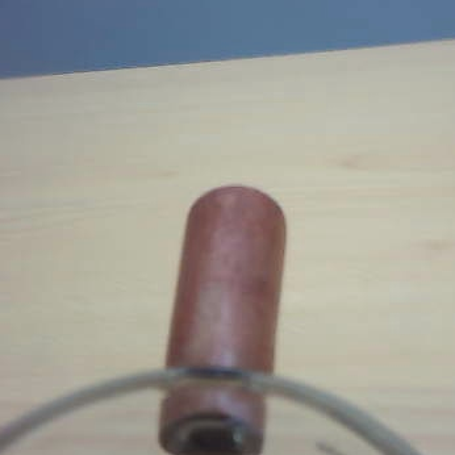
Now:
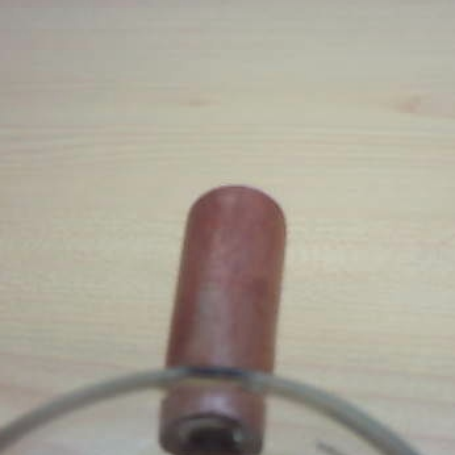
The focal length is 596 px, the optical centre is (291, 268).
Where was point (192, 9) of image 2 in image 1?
[164, 92]
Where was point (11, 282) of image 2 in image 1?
[15, 343]
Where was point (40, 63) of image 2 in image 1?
[27, 150]
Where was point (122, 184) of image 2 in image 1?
[110, 251]
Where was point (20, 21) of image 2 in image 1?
[6, 114]
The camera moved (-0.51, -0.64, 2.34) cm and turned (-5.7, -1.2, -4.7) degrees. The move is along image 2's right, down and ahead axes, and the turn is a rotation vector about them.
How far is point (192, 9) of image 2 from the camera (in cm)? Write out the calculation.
Match in image 1: (164, 92)
Lens distortion: small
Corrected for the turn = (164, 92) rotated by (5.7, 1.2, 4.7) degrees = (190, 16)
Shift in y = 16 - 9 = 7 px, too small to triangulate
Depth ≈ 36.8 cm
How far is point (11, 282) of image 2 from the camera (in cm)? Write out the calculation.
Match in image 1: (15, 343)
Lens distortion: small
Corrected for the turn = (15, 343) rotated by (5.7, 1.2, 4.7) degrees = (29, 261)
Shift in y = 261 - 282 = -21 px
Pixels from centre = 261 - 268 = -7 px
Depth = (focal length * move down - pixels from centre * move ahead) / shift = (596 * (-0.64) - (-7) * 2.34) / (-21) = (-381.44 - (-16.38)) / (-21) = -365.06 / (-21) = 17.4 cm
